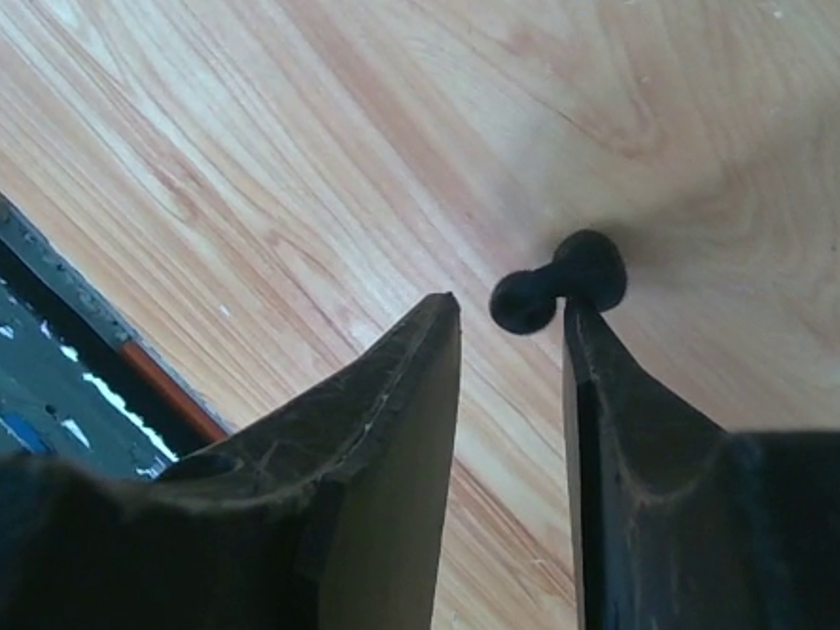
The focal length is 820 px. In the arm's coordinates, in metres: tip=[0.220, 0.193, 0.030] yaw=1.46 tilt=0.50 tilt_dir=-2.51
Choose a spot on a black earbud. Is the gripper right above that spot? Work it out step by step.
Black earbud: at (585, 275)
Spot straight below the gripper: (521, 297)
Error right in the picture ~ 0.012 m
Error up in the picture ~ 0.004 m
Picture right, in the arm's axes = (cos(yaw), sin(yaw)) = (cos(1.46), sin(1.46)) = (0.111, 0.994)
Picture up, in the arm's axes = (-sin(yaw), cos(yaw)) = (-0.994, 0.111)
Move = error right * picture right + error up * picture up = 0.012 * (0.111, 0.994) + 0.004 * (-0.994, 0.111) = (-0.003, 0.012) m
Target = tip + move = (0.220, 0.193) + (-0.003, 0.012) = (0.217, 0.205) m
Length of the move = sqrt((-0.003)**2 + 0.012**2) = 0.012 m
Lined up (within 0.02 m)? 0.012 < 0.02, so yes
